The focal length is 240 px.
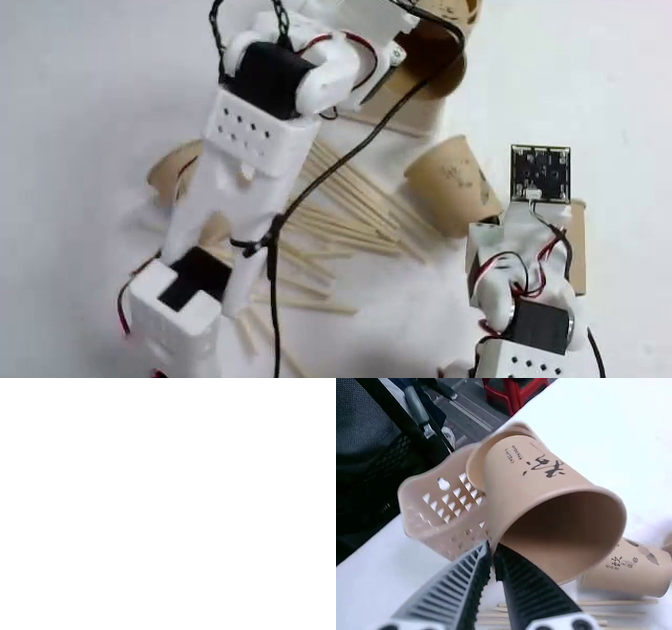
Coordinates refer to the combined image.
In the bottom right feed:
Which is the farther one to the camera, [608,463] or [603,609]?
[608,463]

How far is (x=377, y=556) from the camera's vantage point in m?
0.38

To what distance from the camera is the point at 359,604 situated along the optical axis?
356mm

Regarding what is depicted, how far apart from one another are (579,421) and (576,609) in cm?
39.3

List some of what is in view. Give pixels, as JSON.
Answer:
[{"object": "perforated basket", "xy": [436, 512]}, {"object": "paper cup", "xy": [546, 499]}]

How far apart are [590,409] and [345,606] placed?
0.51 meters

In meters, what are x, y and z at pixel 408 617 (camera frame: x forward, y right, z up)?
(0.082, -0.031, -0.040)

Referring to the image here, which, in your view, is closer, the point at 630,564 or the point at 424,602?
the point at 424,602

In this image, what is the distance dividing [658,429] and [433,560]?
408mm

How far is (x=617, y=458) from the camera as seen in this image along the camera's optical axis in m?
0.38

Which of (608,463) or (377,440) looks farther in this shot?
(377,440)

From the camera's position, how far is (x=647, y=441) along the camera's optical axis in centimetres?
37.6

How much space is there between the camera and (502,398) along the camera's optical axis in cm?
139.7

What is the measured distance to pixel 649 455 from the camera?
0.37m

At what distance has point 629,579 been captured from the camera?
0.817ft

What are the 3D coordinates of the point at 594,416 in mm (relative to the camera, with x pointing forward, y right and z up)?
(415, 166, 147)

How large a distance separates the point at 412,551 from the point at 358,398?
1.068 feet

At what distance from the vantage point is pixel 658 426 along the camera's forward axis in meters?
0.38
